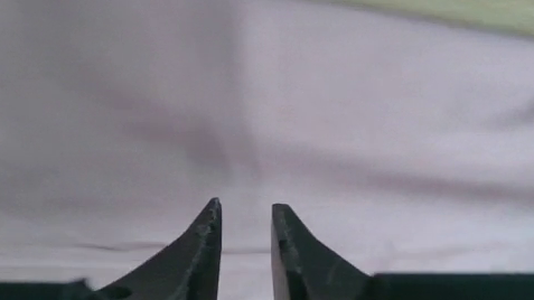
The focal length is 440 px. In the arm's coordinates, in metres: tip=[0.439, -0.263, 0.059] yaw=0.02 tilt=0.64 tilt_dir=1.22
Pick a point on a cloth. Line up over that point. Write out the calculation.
Cloth: at (82, 104)
Where the gripper would land: (225, 172)
Offset right in the picture ≈ -0.053 m
Offset up in the picture ≈ 0.031 m
Picture right, in the arm's axes = (cos(yaw), sin(yaw)) = (cos(0.02), sin(0.02)) = (1.000, 0.020)
Picture up, in the arm's axes = (-sin(yaw), cos(yaw)) = (-0.020, 1.000)
Move = offset right * picture right + offset up * picture up = -0.053 * (1.000, 0.020) + 0.031 * (-0.020, 1.000) = (-0.054, 0.030) m
Goal = tip + move = (0.439, -0.263) + (-0.054, 0.030) = (0.385, -0.233) m
Distance to move = sqrt((-0.054)^2 + 0.030^2) = 0.062 m
Lined up to begin with (within 0.02 m)? 0.062 >= 0.02, so no
